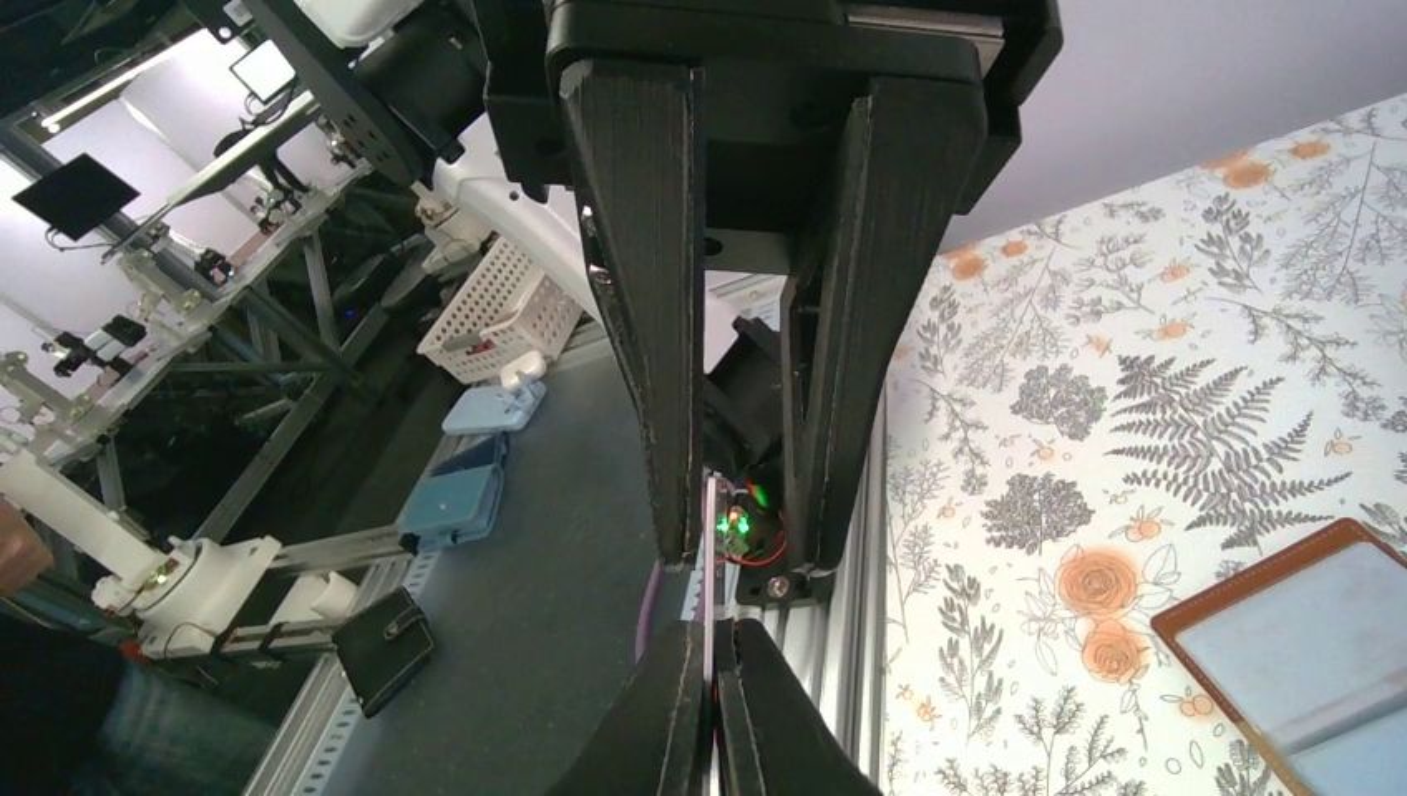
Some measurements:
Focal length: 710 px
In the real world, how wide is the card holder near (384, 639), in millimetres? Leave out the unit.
86
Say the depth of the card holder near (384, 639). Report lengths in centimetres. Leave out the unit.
65.7
